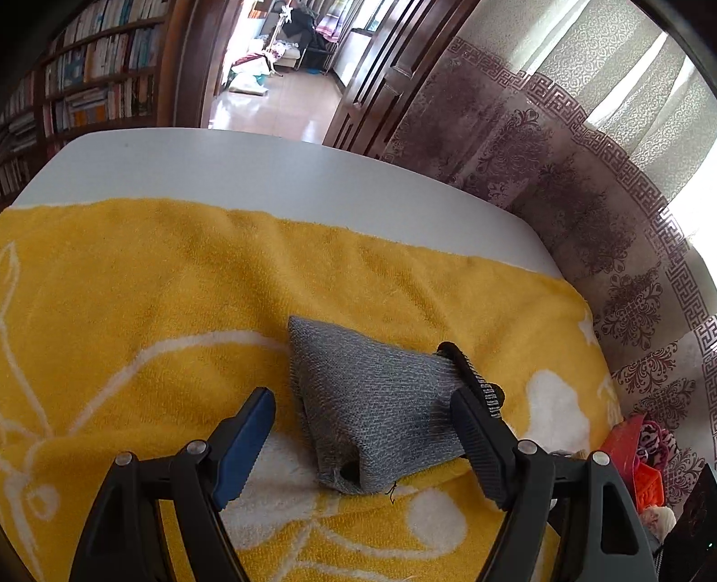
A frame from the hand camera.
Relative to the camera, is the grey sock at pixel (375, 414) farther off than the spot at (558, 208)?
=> no
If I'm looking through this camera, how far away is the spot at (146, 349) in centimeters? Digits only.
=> 10.6
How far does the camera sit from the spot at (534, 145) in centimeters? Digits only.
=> 33.3
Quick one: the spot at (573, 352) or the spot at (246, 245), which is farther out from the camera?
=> spot at (573, 352)
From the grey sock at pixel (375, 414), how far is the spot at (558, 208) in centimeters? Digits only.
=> 50.3
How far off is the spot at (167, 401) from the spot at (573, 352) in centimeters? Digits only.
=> 38.1
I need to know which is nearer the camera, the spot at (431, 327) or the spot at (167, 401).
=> spot at (167, 401)
